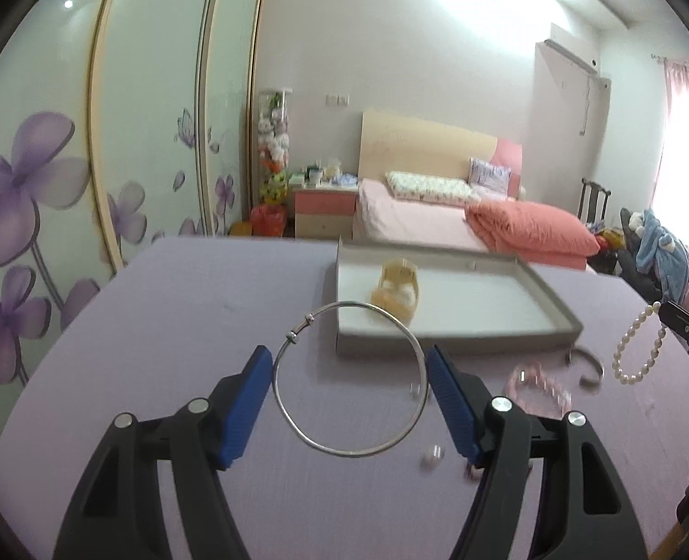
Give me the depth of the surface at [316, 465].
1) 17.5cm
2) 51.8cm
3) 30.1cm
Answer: 1
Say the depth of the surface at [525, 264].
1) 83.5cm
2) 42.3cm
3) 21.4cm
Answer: 2
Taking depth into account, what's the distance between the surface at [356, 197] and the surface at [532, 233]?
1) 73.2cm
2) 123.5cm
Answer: 2
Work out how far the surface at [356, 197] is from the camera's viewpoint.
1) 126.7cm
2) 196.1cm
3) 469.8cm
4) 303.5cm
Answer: 2
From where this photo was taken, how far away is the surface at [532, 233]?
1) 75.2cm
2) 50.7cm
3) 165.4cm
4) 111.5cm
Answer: 4
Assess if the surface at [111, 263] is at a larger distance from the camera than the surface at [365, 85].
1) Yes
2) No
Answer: 2
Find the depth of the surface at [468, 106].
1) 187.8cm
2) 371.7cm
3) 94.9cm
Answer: 1
